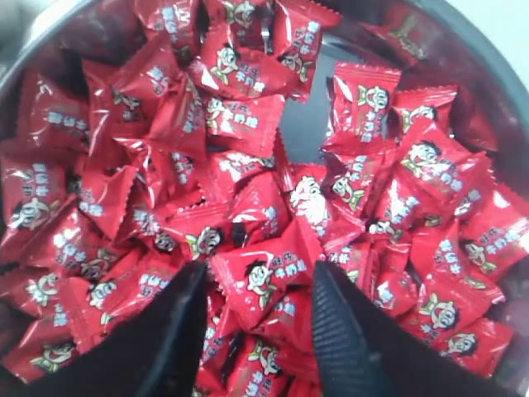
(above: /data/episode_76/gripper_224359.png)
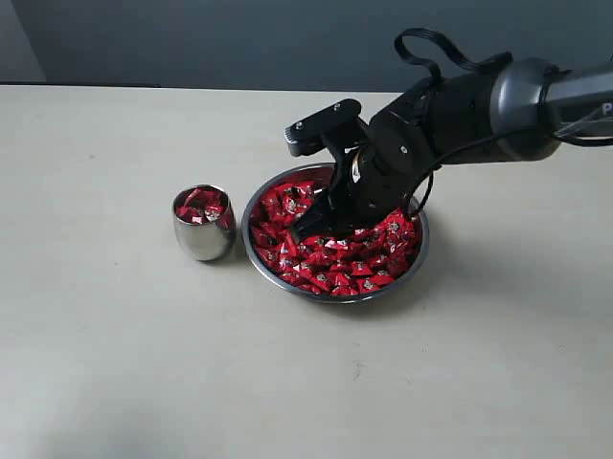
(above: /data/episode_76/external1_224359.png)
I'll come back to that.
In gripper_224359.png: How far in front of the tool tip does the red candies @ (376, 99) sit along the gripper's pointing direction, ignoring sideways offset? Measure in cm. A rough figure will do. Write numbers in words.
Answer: Seven centimetres.
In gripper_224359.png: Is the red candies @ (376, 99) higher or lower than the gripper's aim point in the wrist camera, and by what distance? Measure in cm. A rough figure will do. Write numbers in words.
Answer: Up four centimetres.
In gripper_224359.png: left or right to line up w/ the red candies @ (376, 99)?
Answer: Right.
